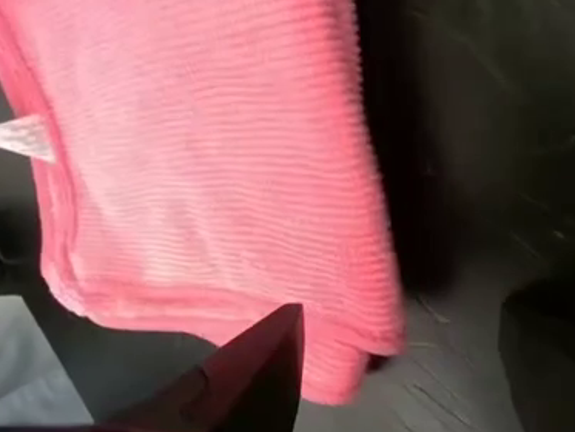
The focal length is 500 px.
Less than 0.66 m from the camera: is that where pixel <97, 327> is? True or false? true
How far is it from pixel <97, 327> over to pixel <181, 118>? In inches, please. Around 7.0 in.
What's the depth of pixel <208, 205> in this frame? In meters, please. Pixel <208, 205> sits about 0.139 m away.
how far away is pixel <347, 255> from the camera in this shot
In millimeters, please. That's 111 mm.
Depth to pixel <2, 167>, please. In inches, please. I'd say 11.2 in.
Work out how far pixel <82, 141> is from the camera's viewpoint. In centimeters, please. About 17.7 cm.
